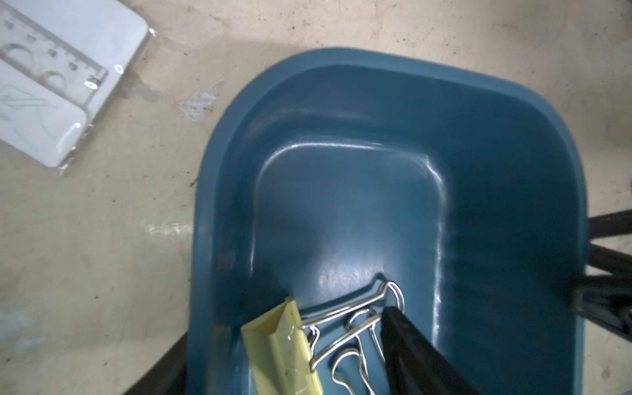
Along the viewing direction, how far away is point 503,145 in cm? -> approximately 11.2 cm
Tell me the distance from the camera to point 455,23. Use cm. -> approximately 15.5 cm
the depth at point 422,30 in cm? -> approximately 14.9 cm
